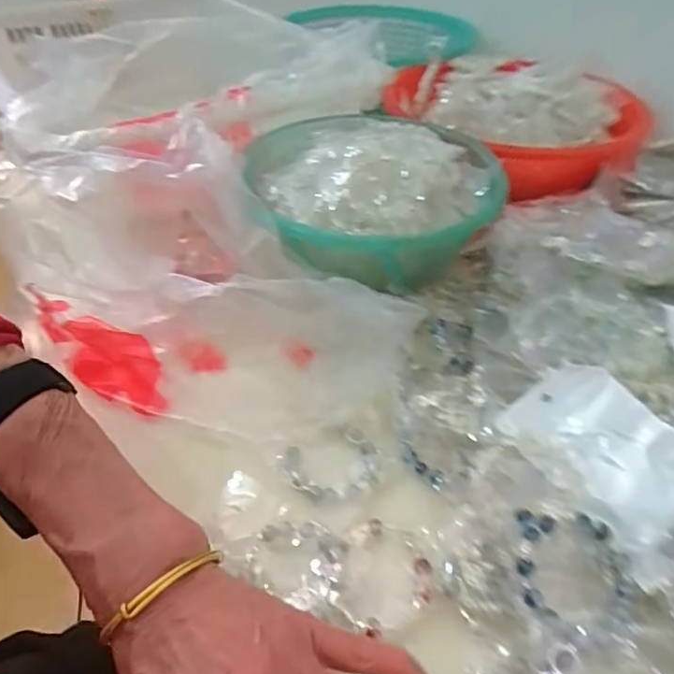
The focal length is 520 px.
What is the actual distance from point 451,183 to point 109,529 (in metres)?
0.357

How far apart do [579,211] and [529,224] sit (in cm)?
5.1

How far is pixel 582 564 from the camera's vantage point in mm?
287

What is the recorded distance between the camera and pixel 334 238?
38.4cm

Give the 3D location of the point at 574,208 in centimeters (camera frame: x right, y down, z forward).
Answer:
(22.9, -12.3, 49.7)

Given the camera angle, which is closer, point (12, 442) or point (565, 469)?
point (12, 442)

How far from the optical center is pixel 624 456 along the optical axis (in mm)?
308

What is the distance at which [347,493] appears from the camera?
335 mm

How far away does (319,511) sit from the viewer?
32.4 cm

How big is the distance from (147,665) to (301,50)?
0.590 m

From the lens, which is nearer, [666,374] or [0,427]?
[0,427]

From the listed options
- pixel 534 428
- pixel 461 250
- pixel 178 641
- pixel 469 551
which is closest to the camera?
pixel 178 641

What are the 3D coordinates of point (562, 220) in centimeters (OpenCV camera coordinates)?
(21.2, -11.0, 48.6)

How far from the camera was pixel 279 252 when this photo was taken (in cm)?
39.4

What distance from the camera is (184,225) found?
20.58 inches

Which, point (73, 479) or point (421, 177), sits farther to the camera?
point (421, 177)

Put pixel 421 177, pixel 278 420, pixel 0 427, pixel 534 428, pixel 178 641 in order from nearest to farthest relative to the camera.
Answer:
1. pixel 178 641
2. pixel 0 427
3. pixel 534 428
4. pixel 278 420
5. pixel 421 177

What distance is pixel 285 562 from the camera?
0.973ft

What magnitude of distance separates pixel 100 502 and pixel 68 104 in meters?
0.444

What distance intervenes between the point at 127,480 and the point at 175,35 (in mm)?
481

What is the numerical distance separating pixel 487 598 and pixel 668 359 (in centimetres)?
19.7

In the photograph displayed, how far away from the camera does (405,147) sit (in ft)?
1.425

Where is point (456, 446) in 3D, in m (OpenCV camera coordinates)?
(0.078, 0.072, 0.339)
